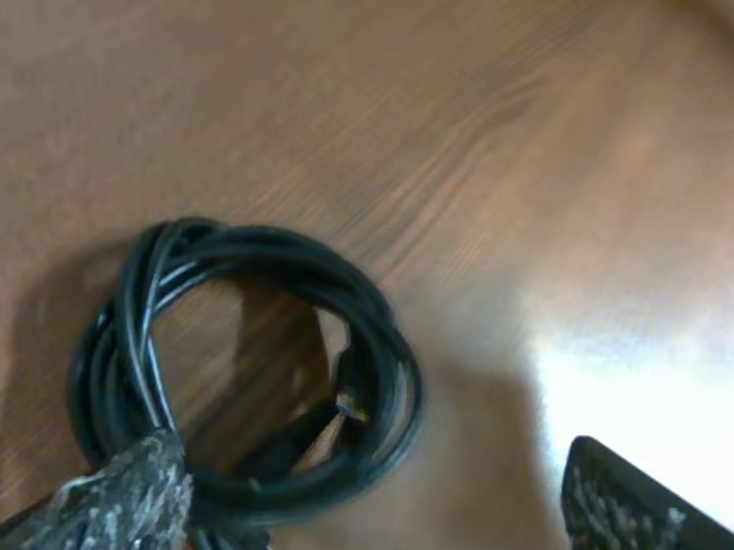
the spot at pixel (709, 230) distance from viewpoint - 40.9 cm
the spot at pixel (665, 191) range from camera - 40.7 cm
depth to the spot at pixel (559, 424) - 27.6 cm
